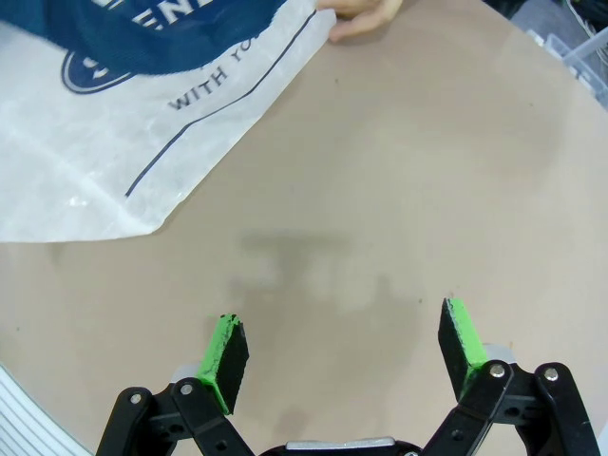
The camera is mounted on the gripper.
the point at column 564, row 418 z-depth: 6.2 centimeters
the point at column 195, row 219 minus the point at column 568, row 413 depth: 19.9 centimeters
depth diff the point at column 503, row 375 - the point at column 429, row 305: -16.9 centimeters
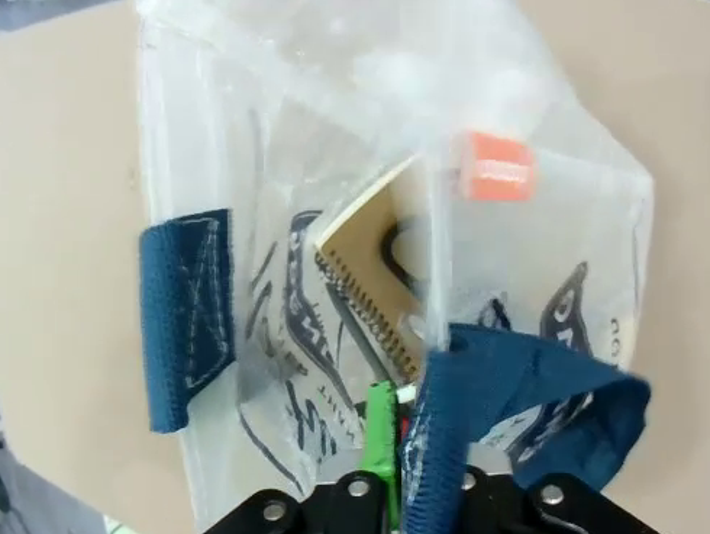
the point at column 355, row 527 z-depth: 8.5 centimeters
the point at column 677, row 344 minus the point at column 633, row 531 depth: 23.3 centimeters
